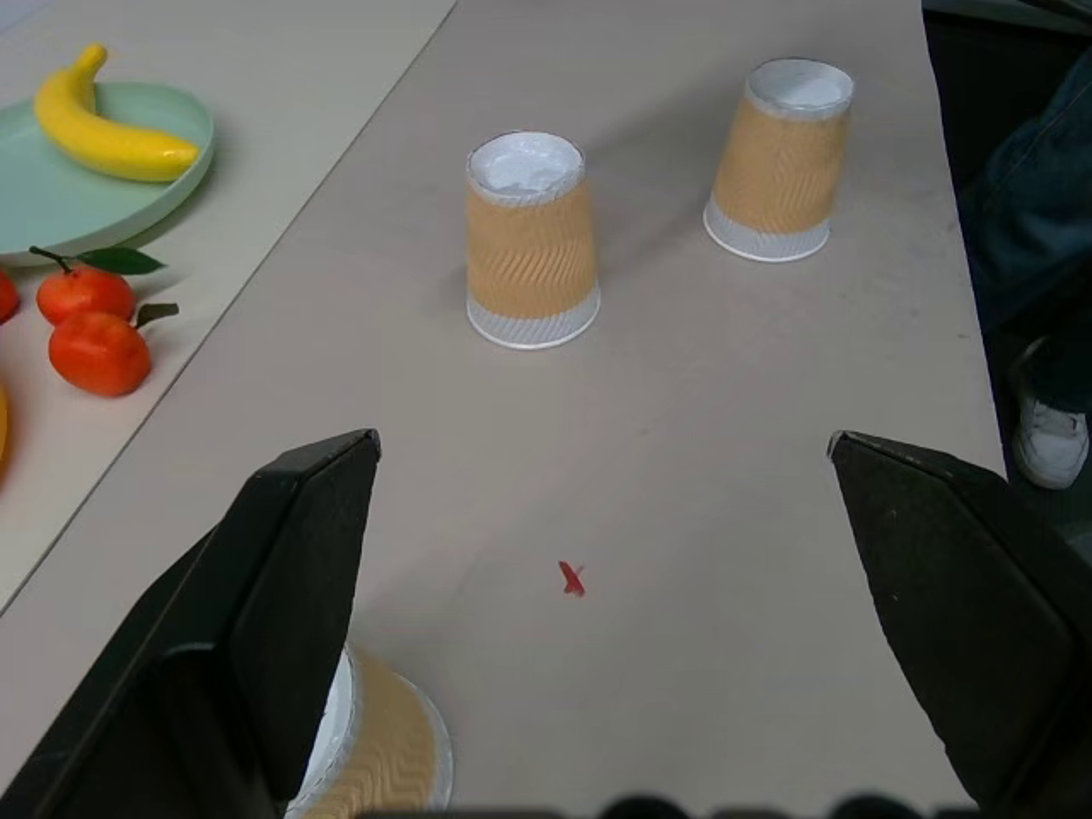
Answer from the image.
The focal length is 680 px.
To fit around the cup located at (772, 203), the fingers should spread 59 mm.
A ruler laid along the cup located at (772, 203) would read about 102 mm.
